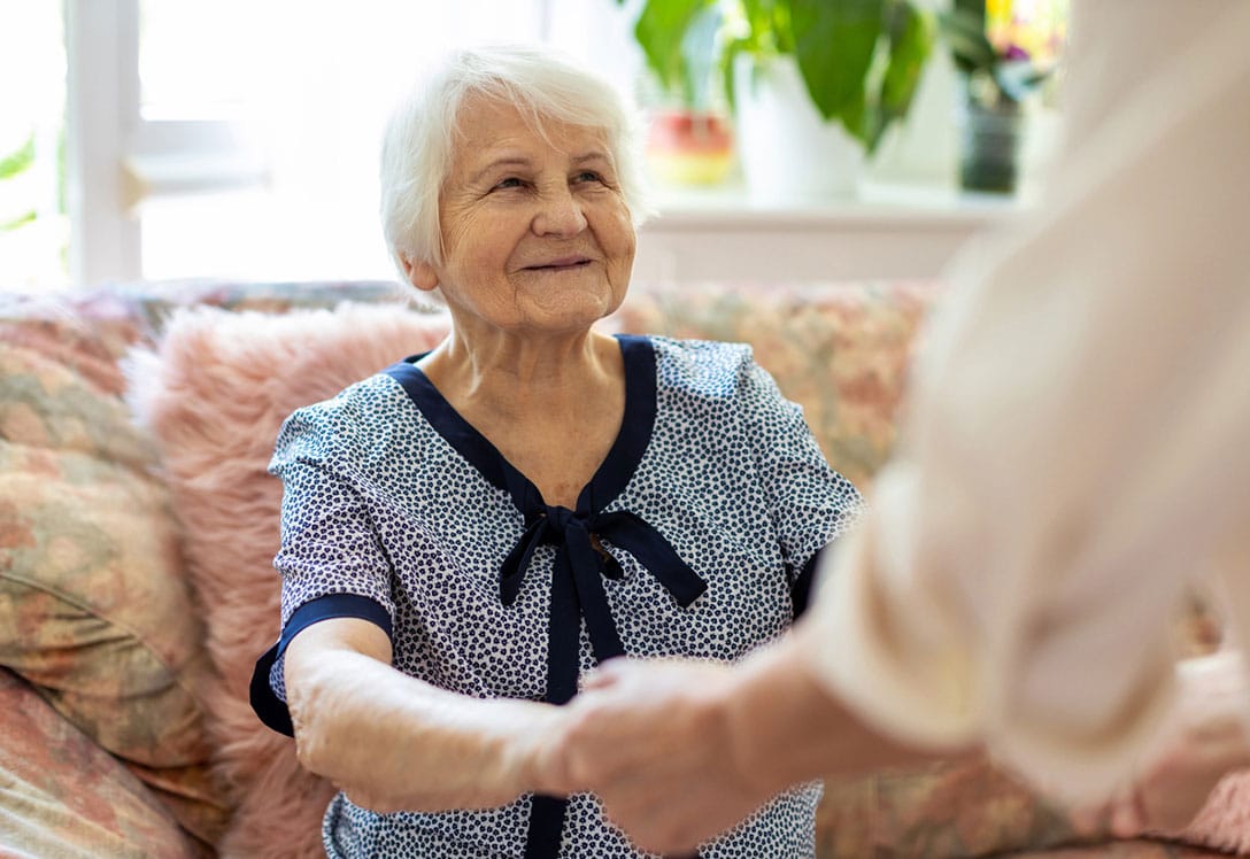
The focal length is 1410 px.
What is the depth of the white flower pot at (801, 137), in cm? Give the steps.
Edge pixels: (789, 60), (789, 205)
Real span ~ 31.5 cm
Apparent span = 205 - 60 = 145 px
Depth = focal length * real span / apparent span = 1410 * 31.5 / 145 = 306.3 cm
